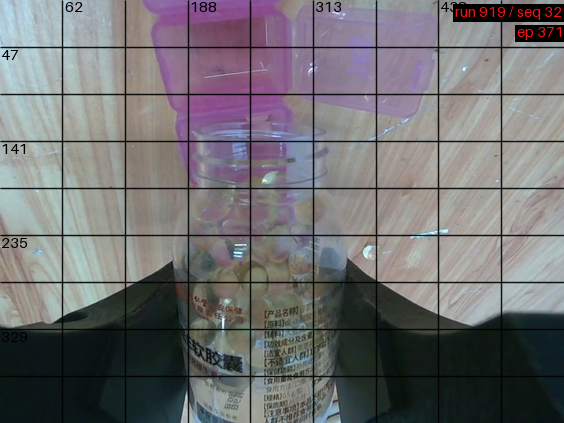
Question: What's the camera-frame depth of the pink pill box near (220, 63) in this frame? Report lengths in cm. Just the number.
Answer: 12.0

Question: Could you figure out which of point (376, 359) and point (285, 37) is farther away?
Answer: point (285, 37)

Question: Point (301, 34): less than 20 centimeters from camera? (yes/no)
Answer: Yes

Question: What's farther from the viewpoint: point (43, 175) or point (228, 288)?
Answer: point (43, 175)

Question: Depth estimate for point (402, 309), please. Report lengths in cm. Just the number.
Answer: 8.0

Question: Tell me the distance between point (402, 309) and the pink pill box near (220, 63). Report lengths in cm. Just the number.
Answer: 9.8

